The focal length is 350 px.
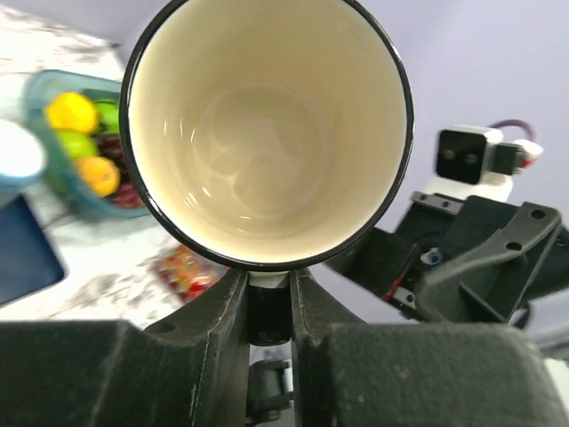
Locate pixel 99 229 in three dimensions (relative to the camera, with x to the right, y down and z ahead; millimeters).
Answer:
(-303, 20, 558)

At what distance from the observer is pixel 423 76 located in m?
0.646

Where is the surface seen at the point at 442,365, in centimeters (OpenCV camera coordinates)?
(1.4, 1.4, 3.2)

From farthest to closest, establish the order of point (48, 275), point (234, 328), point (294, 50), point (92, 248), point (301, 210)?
point (92, 248) > point (48, 275) > point (301, 210) > point (294, 50) > point (234, 328)

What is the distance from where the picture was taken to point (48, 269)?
45.9 centimetres

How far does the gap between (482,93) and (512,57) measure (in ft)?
0.232

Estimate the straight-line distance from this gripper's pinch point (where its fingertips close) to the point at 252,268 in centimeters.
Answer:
4.4

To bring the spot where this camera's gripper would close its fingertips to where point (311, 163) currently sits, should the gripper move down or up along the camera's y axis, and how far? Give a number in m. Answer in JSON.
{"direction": "up", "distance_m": 0.041}

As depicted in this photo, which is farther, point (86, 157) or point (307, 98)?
point (86, 157)

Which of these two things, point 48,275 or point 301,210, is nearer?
point 301,210

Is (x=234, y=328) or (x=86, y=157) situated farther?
(x=86, y=157)

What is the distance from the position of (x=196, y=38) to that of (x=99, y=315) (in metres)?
0.495

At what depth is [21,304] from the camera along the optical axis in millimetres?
416

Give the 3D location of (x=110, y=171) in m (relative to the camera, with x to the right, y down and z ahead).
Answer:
(-0.257, -0.068, 0.505)

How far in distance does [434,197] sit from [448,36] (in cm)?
48.2

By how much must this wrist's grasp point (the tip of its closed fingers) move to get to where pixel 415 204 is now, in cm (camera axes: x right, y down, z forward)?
(11.4, -3.0, 14.1)

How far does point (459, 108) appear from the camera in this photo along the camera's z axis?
0.651 metres

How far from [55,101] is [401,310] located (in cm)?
56.3

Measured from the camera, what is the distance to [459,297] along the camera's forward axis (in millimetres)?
185

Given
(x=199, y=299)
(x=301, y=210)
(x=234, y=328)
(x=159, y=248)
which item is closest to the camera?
(x=234, y=328)

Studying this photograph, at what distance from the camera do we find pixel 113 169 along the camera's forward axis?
0.513m

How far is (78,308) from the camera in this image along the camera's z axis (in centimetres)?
47.3

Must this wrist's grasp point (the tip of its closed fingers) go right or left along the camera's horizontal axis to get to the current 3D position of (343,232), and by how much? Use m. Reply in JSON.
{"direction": "right", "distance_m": 0.025}

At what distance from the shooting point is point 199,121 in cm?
13.3

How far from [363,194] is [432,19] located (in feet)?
2.108

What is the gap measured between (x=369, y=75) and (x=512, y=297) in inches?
6.57

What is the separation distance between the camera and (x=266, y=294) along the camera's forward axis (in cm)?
9.8
